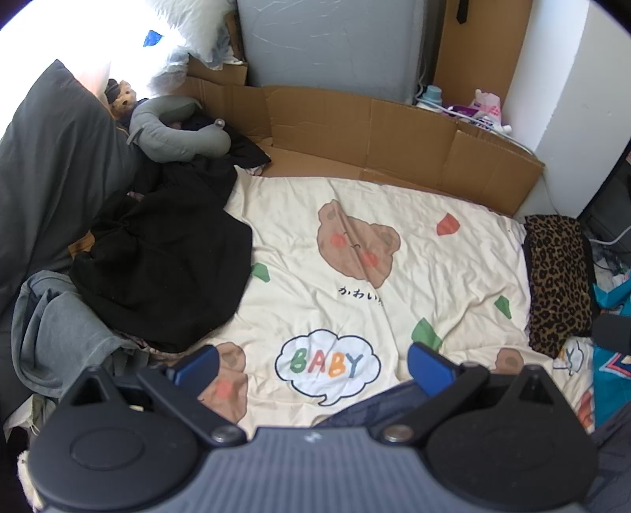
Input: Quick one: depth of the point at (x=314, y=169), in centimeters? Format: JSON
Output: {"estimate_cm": 79.5}
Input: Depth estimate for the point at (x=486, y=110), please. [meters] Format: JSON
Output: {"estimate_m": 0.632}
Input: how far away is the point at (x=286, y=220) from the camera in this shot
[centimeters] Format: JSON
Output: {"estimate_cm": 67.1}
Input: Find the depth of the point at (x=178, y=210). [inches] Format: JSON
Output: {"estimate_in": 23.6}
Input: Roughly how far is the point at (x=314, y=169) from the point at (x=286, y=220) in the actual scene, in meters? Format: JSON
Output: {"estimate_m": 0.224}
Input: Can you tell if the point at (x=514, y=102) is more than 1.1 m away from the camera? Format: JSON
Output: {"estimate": false}
